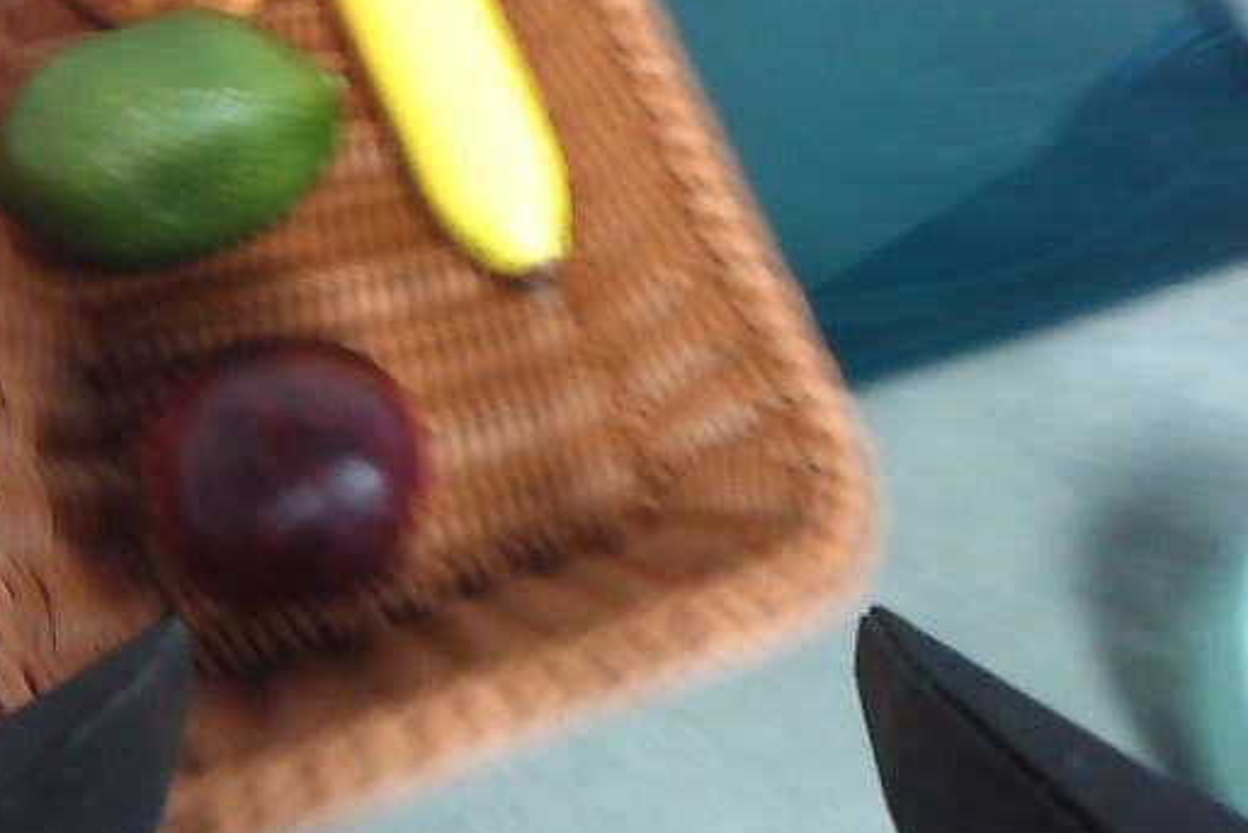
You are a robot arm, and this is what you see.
- What's the range from the camera to the wicker basket?
- 280 millimeters.
- Does the plum fit in 40 millimeters of space side to side? Reply YES or NO.
- NO.
- Tell me the distance between the wicker basket at (x=705, y=503) and the plum at (x=290, y=469).
- 108 millimeters.
- What's the camera's distance to the green fruit?
- 251 millimeters.
- How far from the camera would you say the plum is?
- 228 millimeters.
